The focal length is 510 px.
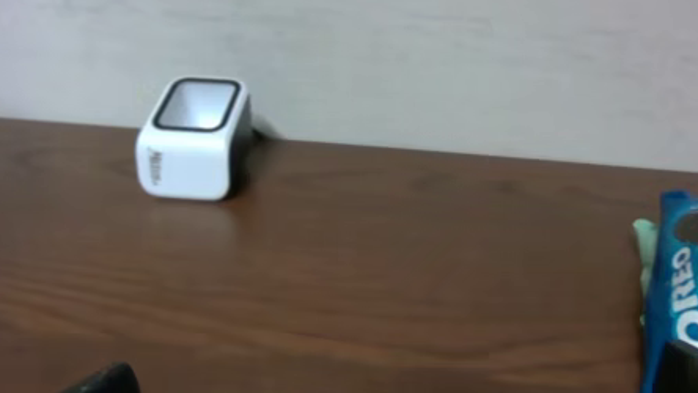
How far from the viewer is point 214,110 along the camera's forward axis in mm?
519

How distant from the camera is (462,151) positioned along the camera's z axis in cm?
61.2

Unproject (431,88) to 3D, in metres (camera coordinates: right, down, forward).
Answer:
(0.094, -0.121, 0.576)

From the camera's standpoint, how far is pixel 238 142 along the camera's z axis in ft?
1.717

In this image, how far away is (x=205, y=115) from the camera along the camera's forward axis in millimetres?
516

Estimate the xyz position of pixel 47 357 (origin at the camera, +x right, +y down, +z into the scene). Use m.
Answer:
(-0.187, 0.101, 0.326)

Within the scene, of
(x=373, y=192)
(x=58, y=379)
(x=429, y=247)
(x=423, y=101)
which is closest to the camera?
(x=58, y=379)

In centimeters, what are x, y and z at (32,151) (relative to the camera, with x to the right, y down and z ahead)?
(-35.6, -5.0, 59.9)

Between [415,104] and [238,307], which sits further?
[415,104]

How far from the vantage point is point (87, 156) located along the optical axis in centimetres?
58.9

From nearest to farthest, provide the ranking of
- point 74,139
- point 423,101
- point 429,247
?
1. point 429,247
2. point 423,101
3. point 74,139

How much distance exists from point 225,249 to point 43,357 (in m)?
0.149

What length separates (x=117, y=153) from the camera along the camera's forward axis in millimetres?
599

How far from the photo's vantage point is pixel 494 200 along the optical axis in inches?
20.19

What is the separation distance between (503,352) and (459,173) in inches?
10.61

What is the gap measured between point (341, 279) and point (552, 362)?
16.4cm

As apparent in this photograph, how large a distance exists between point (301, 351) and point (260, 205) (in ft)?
0.649

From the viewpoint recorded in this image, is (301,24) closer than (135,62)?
Yes

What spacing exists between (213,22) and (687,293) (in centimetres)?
51.1

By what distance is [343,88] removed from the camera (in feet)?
1.930

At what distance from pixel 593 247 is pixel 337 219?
0.232 meters

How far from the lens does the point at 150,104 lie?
63.1 cm

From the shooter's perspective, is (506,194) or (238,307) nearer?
(238,307)
